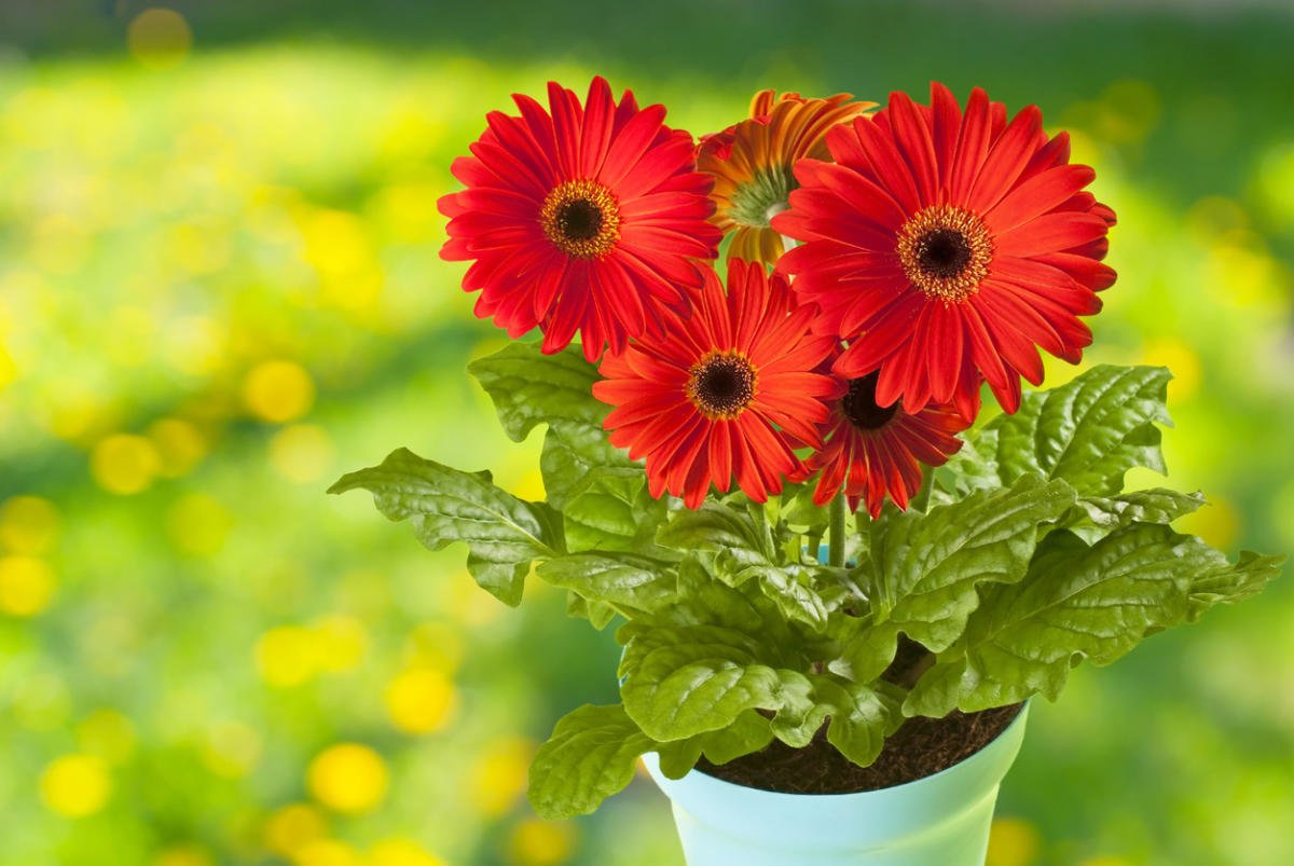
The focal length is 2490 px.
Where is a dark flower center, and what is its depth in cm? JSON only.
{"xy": [945, 251], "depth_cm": 70.7}
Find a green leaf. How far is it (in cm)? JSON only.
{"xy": [1072, 614], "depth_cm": 76.0}
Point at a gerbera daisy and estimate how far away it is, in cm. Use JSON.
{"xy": [949, 250], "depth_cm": 70.7}
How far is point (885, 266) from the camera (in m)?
0.710
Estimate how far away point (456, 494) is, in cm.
83.8
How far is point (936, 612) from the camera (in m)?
0.755
